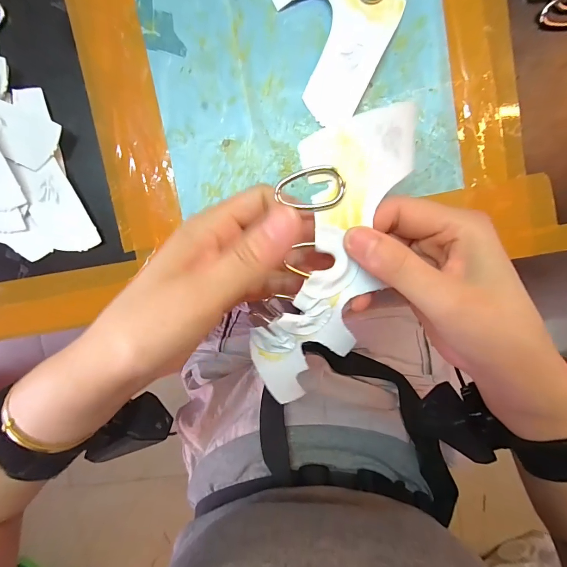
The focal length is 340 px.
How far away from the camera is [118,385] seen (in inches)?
6.49

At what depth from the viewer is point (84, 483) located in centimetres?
110.9

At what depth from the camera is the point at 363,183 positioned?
0.167 metres

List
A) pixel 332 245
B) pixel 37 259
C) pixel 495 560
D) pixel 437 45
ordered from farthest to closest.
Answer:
pixel 495 560 > pixel 37 259 > pixel 437 45 > pixel 332 245

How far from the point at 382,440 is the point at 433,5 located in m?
0.369

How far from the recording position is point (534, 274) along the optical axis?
3.030 feet

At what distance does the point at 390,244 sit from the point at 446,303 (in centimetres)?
3.7

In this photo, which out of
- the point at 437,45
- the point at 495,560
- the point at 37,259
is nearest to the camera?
the point at 437,45

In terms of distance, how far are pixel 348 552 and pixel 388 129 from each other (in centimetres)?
23.7

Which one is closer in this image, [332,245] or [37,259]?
[332,245]

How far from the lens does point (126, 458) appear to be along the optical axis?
1.196 m

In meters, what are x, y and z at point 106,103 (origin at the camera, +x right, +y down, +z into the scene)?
(-0.129, -0.131, 0.246)

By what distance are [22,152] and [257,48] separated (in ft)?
0.607

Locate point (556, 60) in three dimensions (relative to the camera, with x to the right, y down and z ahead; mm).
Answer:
(182, -149, 227)

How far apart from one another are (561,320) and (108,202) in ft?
3.459

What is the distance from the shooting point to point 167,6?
242 mm

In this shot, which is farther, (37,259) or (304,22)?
(37,259)

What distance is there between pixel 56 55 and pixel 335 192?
0.241 meters

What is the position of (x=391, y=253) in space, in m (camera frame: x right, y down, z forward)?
(0.051, -0.014, 0.161)

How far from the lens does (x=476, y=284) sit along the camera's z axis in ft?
0.512

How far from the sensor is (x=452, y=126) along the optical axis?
233 mm

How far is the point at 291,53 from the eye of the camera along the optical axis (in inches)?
9.38

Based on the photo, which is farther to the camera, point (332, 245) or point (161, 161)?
point (161, 161)
